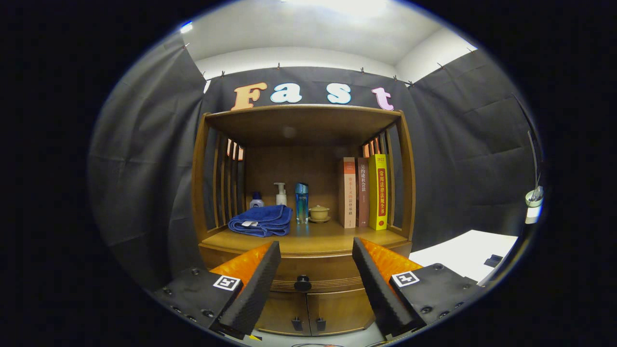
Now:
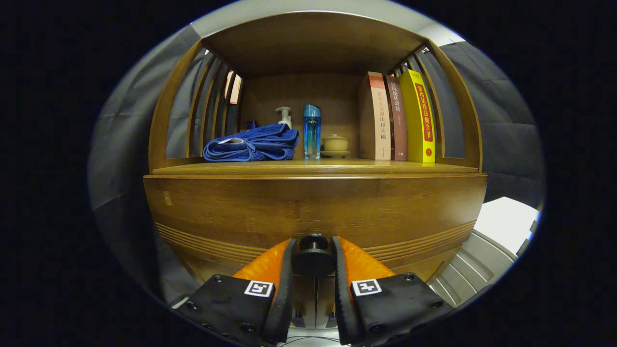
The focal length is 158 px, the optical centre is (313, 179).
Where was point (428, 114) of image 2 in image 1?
[384, 195]
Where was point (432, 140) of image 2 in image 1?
[384, 214]
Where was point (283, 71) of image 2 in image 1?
[278, 145]
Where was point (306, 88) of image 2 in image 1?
[296, 162]
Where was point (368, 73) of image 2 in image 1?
[343, 159]
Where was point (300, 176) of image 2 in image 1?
[295, 258]
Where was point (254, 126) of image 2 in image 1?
[258, 197]
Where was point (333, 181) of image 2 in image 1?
[309, 260]
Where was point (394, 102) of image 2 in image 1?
[361, 184]
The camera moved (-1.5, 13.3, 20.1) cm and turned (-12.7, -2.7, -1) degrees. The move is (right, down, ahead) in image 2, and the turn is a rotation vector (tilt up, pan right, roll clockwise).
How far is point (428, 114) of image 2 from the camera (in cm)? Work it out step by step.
Match in image 1: (384, 195)
Lens distortion: too large to triangulate
Estimated depth ~ 26.2 cm
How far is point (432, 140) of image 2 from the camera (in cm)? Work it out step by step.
Match in image 1: (384, 214)
Lens distortion: too large to triangulate
Estimated depth ~ 27.3 cm
